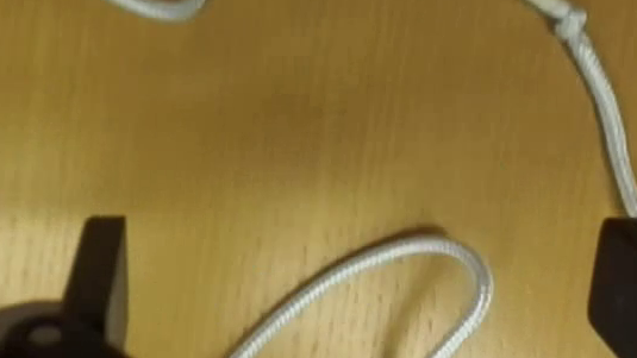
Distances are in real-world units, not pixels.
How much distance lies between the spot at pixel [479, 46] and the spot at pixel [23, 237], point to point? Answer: approximately 17 centimeters
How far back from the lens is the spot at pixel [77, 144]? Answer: approximately 30 centimeters
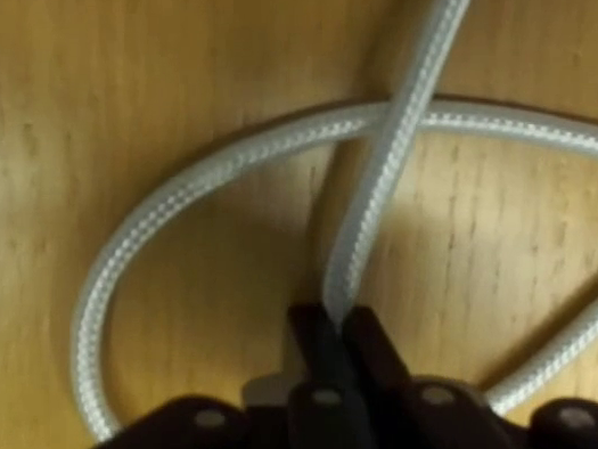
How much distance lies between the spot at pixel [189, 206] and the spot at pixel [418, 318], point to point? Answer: approximately 5 centimeters
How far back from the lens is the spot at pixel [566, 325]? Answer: approximately 19 centimeters
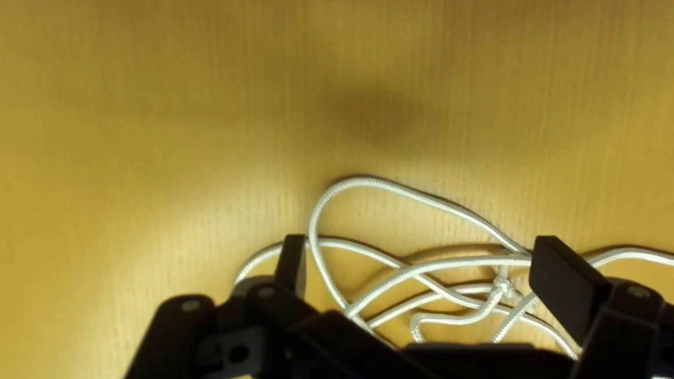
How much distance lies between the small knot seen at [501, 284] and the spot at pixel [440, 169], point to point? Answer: approximately 9 centimeters
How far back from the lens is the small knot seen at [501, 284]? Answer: approximately 29 centimeters
